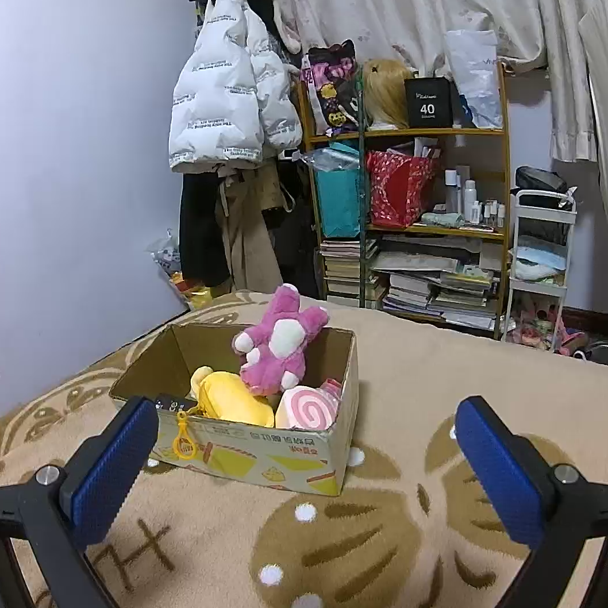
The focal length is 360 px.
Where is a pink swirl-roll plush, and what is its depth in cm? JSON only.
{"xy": [309, 410], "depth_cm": 32.4}
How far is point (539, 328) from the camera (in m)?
1.052
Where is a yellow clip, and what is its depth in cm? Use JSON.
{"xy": [184, 446], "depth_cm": 31.5}
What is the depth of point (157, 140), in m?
1.285
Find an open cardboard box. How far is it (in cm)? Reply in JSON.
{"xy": [251, 456], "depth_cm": 30.5}
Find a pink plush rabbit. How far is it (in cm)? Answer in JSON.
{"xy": [280, 346], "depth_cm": 35.3}
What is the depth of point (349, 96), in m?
1.062
